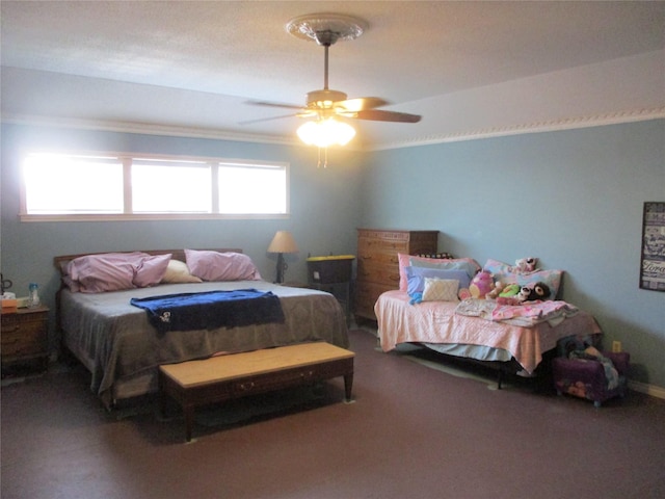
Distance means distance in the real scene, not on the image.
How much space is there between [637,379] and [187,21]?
14.1 feet

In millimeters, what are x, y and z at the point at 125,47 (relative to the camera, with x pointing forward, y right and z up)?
(3414, -1374, 1340)

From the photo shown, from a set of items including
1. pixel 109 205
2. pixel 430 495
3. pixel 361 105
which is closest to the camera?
pixel 430 495

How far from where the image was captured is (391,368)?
477cm

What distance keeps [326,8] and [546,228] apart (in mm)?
3080

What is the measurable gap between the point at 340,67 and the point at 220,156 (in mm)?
2402

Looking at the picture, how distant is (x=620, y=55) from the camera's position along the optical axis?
352 centimetres

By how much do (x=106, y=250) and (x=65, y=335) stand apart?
955mm

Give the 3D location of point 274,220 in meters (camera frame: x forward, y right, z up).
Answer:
(6.23, -0.70, 0.35)

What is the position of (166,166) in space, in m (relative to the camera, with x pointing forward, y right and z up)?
(5.49, -1.77, 0.88)

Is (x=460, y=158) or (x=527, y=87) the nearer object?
(x=527, y=87)

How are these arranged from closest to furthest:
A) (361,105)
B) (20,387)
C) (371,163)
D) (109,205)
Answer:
(361,105) < (20,387) < (109,205) < (371,163)

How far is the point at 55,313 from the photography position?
190 inches

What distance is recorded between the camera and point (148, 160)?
5359mm

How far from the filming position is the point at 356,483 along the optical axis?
277 cm

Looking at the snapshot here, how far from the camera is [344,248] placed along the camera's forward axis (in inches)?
269

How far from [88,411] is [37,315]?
118 centimetres

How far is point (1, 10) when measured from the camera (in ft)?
9.08

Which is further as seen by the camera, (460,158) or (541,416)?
(460,158)

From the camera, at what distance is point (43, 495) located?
2611 millimetres

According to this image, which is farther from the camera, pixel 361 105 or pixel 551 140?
pixel 551 140

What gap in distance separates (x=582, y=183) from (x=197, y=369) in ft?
11.7

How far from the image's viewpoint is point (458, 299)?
4926 millimetres
